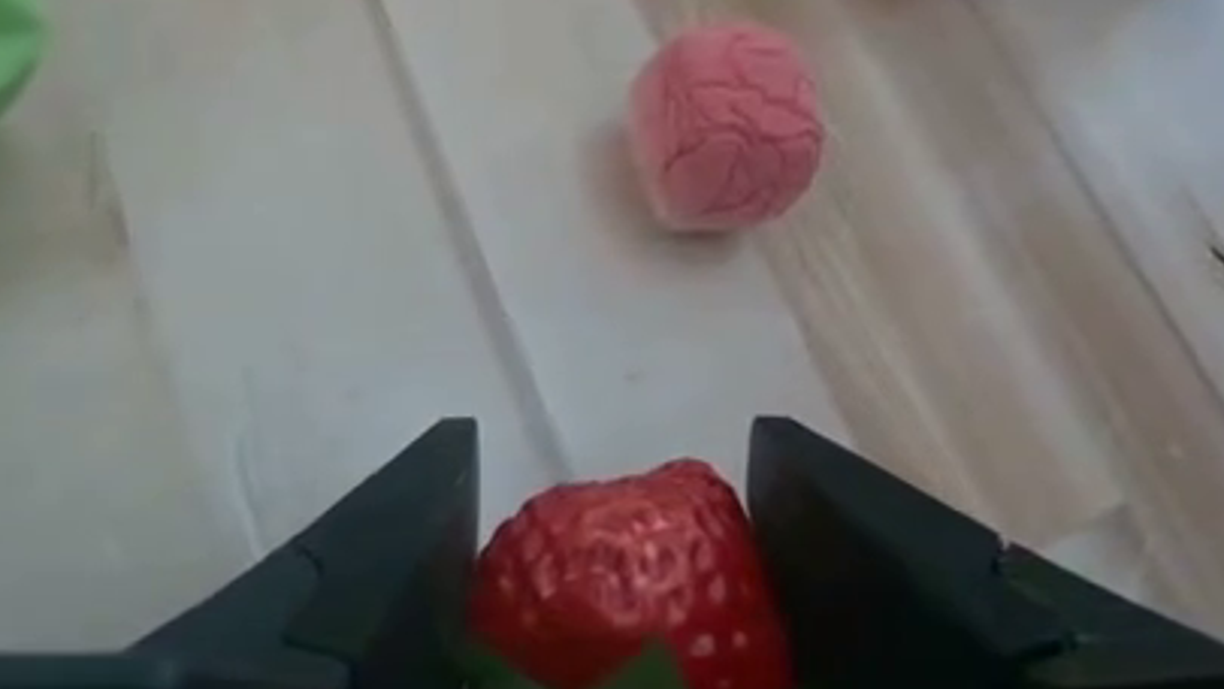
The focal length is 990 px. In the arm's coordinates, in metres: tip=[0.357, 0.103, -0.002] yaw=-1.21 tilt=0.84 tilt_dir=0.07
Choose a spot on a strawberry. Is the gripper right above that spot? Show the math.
Strawberry: pixel (633, 596)
Where the gripper would land: (562, 491)
Gap right in the picture ~ -0.007 m, after correcting for the viewing angle (in raw pixels, the point is right of the landing spot)
Gap up in the picture ~ -0.018 m
Picture right, in the arm's axes = (cos(yaw), sin(yaw)) = (cos(-1.21), sin(-1.21)) = (0.353, -0.936)
Picture up, in the arm's axes = (-sin(yaw), cos(yaw)) = (0.936, 0.353)
Move = gap right * picture right + gap up * picture up = -0.007 * (0.353, -0.936) + (-0.018) * (0.936, 0.353) = (-0.019, 0.000) m
New position = tip + move = (0.357, 0.103) + (-0.019, 0.000) = (0.338, 0.103) m
Distance to move = sqrt((-0.019)**2 + 0.000**2) = 0.019 m
Lined up (within 0.02 m)? 0.019 < 0.02, so yes
